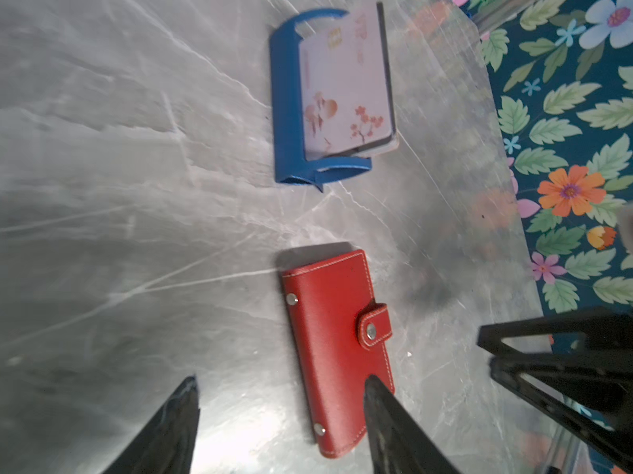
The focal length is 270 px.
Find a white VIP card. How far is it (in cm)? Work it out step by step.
Pixel: (342, 55)
Edges: (301, 85), (388, 75)
Apparent size = sqrt((388 - 301)**2 + (85 - 75)**2) = 88 px
Actual size ~ 5.6 cm
Distance = focal length * actual size / apparent size = 270 * 5.6 / 88 = 17.2 cm
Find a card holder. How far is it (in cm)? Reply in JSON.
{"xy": [340, 321], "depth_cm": 16.6}
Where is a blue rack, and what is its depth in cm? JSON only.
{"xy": [287, 42], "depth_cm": 18.2}
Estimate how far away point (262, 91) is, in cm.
18.3
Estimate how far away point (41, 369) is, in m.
0.099
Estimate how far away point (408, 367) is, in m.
0.228
